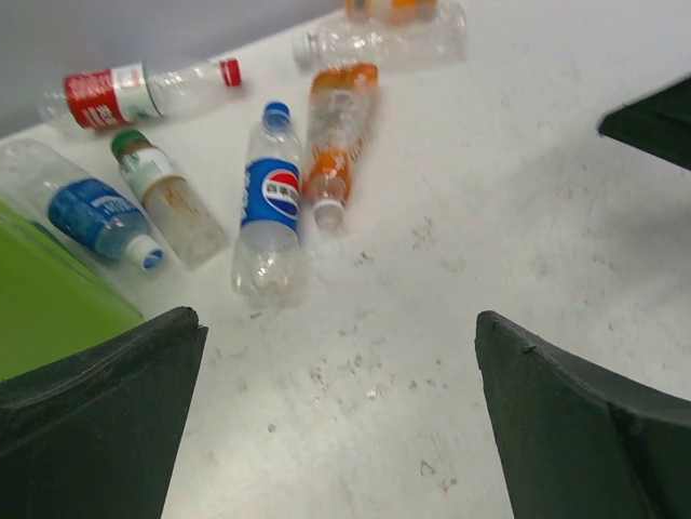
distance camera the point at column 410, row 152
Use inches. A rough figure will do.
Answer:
around 21 inches
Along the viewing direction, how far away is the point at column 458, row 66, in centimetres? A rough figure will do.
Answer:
around 59 centimetres
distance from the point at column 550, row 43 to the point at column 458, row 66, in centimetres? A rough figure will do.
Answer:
around 13 centimetres
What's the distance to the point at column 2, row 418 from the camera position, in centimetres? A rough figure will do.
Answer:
around 7 centimetres
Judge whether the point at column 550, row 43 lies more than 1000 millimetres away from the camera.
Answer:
no
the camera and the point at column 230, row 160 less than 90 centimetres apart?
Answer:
yes
